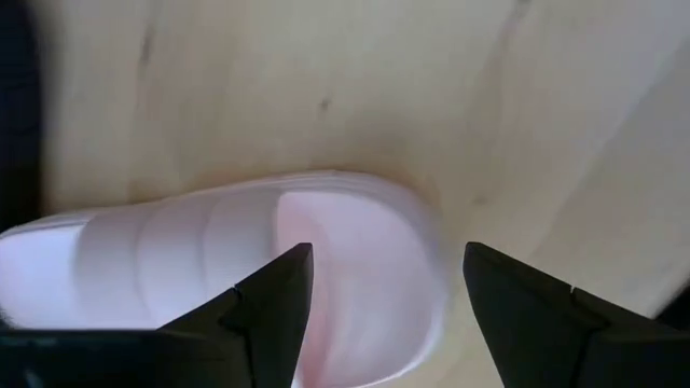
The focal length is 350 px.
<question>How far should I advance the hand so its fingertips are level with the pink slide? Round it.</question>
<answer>Roughly 3 centimeters</answer>
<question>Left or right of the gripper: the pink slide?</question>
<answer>Left</answer>
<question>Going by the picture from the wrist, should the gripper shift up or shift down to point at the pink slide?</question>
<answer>Down</answer>
